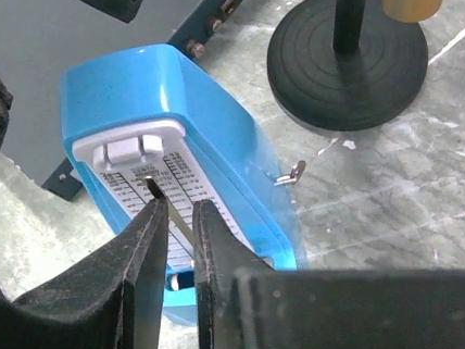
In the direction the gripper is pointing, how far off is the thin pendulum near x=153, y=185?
0.8 centimetres more.
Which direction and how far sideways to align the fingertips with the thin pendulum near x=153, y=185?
Around 0.9 centimetres left.
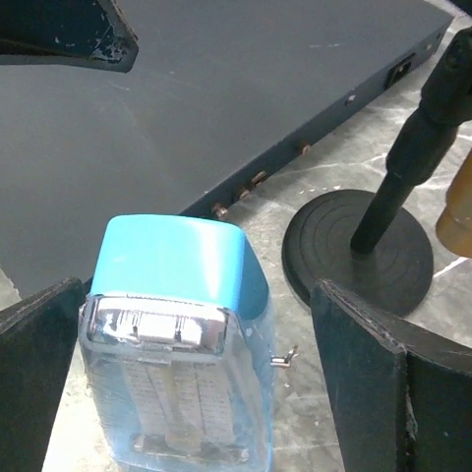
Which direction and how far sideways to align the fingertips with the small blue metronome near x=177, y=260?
Around 0.3 centimetres left.
